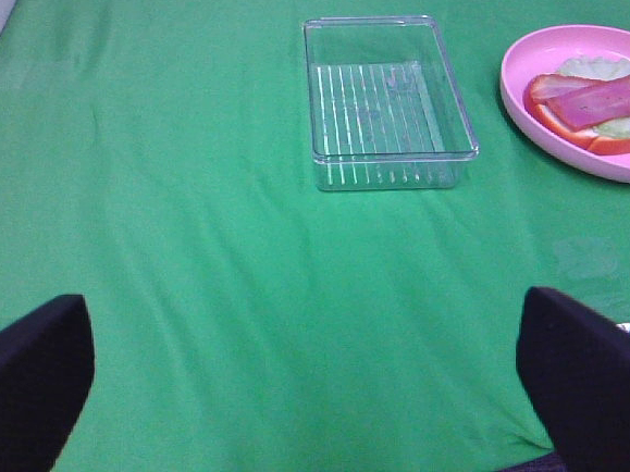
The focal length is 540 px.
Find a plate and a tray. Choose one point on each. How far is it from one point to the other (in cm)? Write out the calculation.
Plate: pixel (519, 113), depth ~ 48.9 cm
Tray: pixel (388, 102), depth ~ 53.5 cm
Gap in the image plane ~ 11.2 cm
Depth gap = 53.5 - 48.9 = 4.6 cm
Distance = sqrt(gap in the image plane**2 + depth gap**2) = sqrt(11.2**2 + 4.6**2) = 12.1 cm
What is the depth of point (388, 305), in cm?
39.4
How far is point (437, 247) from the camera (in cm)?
42.7
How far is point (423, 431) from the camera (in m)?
0.340
